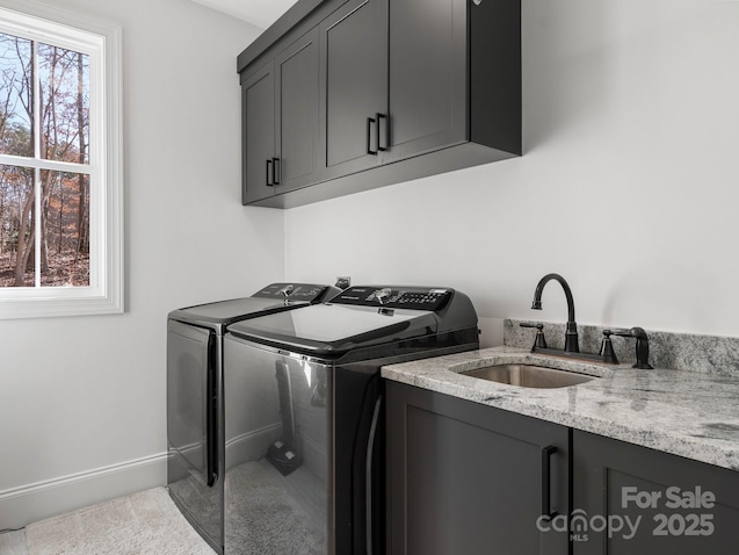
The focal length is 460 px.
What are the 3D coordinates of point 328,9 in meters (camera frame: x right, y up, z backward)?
(-0.19, 1.27, -2.17)

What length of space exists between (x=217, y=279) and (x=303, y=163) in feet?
3.37

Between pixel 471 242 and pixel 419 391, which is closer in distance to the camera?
pixel 419 391

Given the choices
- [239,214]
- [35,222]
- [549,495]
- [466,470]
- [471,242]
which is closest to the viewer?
[549,495]

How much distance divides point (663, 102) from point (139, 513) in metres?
2.90

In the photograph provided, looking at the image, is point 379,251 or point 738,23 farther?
point 379,251

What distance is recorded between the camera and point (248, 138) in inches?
116

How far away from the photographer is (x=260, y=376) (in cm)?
169

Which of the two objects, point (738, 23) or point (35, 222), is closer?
point (738, 23)

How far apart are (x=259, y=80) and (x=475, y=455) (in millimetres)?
2505

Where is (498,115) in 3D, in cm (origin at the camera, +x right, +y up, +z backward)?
(48, 60, -170)

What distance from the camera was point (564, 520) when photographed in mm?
977

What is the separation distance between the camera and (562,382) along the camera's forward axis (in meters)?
1.52

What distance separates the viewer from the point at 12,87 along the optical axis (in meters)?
2.38

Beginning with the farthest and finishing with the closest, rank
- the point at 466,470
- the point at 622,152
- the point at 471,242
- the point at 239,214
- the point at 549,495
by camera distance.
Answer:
the point at 239,214 → the point at 471,242 → the point at 622,152 → the point at 466,470 → the point at 549,495

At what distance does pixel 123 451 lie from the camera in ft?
8.48

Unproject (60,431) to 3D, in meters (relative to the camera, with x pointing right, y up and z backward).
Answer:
(-1.62, -0.81, -2.39)

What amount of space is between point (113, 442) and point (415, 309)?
77.2 inches

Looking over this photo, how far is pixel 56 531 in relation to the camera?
2.19 m

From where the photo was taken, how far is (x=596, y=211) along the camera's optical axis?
1.60m

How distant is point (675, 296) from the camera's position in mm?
1414

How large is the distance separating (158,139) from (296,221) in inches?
38.1

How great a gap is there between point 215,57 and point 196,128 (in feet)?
1.59
